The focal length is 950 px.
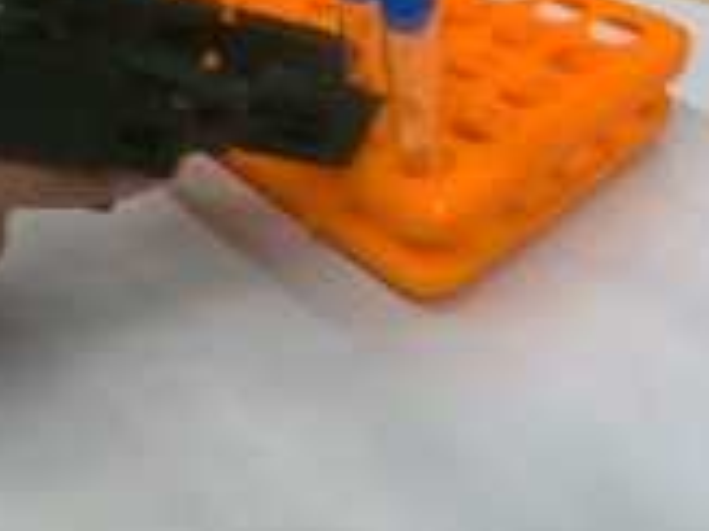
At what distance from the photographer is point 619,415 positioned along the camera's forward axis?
0.27 m

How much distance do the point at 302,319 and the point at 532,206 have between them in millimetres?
80

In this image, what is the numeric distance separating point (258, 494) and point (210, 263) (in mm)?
90

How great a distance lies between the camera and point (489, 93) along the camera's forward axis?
294 millimetres

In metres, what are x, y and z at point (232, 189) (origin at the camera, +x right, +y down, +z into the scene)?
(-0.046, -0.028, 0.347)

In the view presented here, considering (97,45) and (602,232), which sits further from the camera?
(602,232)

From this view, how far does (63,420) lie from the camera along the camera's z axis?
0.914 ft

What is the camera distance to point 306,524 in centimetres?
25.0

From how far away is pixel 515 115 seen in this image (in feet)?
0.93

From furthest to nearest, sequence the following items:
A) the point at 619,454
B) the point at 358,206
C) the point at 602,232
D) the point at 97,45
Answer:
the point at 602,232 → the point at 358,206 → the point at 619,454 → the point at 97,45

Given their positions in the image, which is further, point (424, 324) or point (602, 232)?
point (602, 232)

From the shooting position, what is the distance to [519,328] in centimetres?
29.2

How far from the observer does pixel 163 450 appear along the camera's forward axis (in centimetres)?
26.9

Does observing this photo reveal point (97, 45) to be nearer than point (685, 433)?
Yes

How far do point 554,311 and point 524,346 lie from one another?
17 millimetres

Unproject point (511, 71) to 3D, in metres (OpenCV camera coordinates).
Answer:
(0.049, -0.062, 0.301)

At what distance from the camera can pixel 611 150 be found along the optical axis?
12.40 inches

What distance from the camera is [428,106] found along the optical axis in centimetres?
25.5

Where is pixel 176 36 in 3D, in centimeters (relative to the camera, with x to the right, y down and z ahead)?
(-5.1, -6.6, 26.3)

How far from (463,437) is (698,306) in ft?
0.28

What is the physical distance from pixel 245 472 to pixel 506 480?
0.07 meters

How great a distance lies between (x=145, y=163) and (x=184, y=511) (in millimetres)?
96

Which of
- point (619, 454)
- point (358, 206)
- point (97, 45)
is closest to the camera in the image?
point (97, 45)
